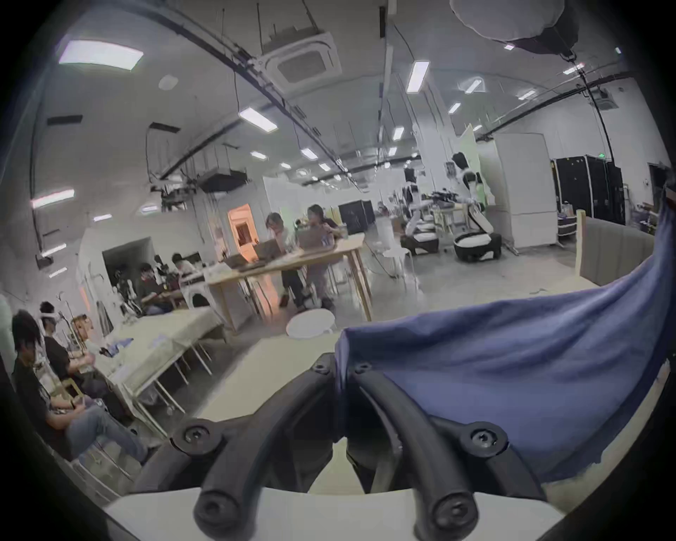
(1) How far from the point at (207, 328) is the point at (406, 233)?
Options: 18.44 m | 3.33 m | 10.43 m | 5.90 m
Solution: 3.33 m
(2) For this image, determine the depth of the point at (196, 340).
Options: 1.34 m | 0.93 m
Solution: 1.34 m
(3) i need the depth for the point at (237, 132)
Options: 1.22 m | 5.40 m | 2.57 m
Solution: 5.40 m
